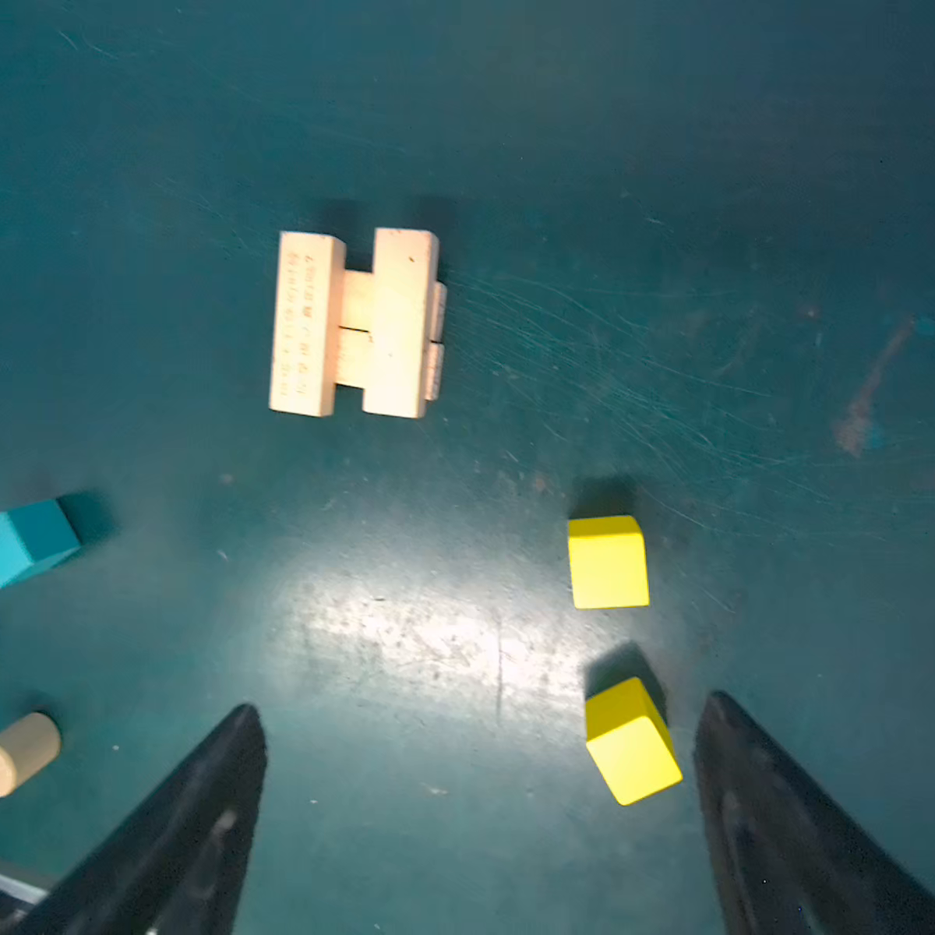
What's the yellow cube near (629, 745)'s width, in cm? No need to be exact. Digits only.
3

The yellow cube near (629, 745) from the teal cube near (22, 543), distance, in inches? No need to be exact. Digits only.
12

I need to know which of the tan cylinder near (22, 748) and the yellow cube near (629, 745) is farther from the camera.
tan cylinder

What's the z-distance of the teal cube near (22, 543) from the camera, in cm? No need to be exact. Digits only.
28

